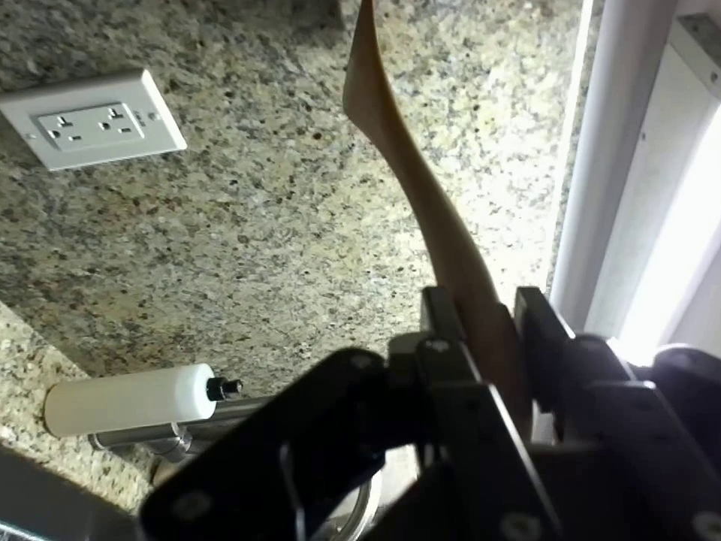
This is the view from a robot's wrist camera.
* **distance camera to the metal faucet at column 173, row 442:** 74.4 centimetres
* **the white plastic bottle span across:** 6.0 centimetres
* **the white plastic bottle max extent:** 18.3 centimetres
